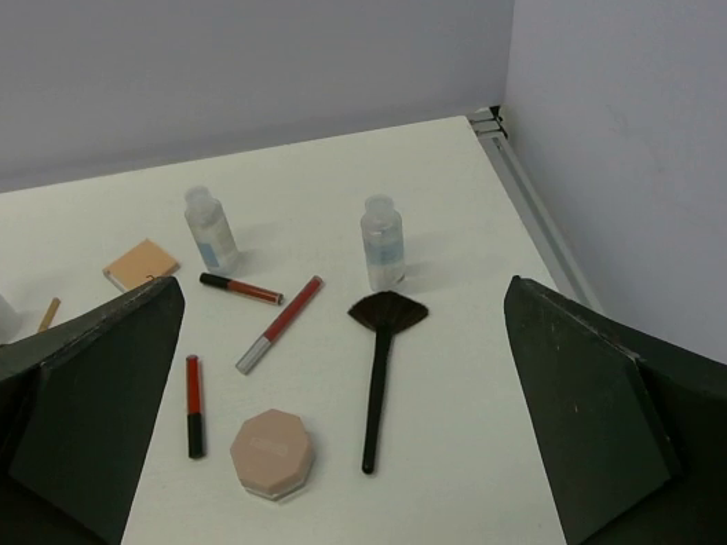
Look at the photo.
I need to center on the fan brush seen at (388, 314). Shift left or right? right
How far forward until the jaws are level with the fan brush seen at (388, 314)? 20.2 cm
